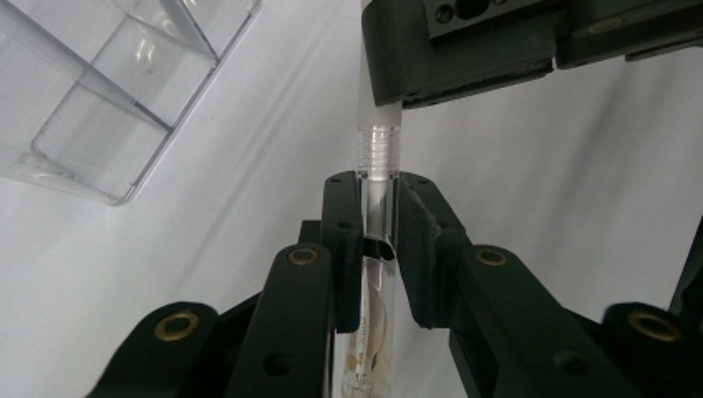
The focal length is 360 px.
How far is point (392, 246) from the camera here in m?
0.097

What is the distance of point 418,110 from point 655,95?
0.116 metres

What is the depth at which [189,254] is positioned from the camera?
0.160m

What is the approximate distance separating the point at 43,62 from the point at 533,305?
235 mm

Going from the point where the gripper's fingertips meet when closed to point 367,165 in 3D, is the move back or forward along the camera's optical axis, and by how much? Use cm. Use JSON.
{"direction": "back", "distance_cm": 2.2}

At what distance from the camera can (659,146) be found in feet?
0.552

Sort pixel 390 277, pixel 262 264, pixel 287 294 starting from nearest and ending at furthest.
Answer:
pixel 287 294, pixel 390 277, pixel 262 264

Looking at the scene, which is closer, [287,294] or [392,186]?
[287,294]

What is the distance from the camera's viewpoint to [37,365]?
15.2 centimetres

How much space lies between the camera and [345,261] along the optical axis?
0.080m

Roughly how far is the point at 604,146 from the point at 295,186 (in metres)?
0.146

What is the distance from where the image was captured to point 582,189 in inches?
6.48

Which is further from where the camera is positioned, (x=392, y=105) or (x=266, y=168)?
(x=266, y=168)

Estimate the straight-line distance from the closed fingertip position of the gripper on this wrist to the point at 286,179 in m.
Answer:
0.068

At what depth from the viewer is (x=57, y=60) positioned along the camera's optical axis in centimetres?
17.8

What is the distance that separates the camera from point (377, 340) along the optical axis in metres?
0.093

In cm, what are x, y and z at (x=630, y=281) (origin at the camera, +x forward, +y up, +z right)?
(15.7, -3.6, 12.3)

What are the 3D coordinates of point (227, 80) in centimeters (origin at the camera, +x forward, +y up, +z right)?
(17.6, 5.8, -6.0)

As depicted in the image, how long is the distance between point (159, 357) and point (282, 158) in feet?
0.403

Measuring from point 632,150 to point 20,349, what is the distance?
0.943ft

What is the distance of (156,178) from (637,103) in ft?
0.760

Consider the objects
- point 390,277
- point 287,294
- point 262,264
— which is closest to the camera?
point 287,294

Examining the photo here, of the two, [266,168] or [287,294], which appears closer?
[287,294]

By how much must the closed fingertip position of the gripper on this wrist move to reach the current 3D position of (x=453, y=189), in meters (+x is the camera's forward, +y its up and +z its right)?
(0.051, 0.012, 0.037)

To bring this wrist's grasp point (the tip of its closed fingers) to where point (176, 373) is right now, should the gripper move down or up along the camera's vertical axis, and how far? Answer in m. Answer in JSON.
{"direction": "down", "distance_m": 0.017}

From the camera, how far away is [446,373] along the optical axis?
14.9 cm

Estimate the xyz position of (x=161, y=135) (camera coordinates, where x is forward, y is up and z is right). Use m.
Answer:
(0.168, 0.030, -0.089)
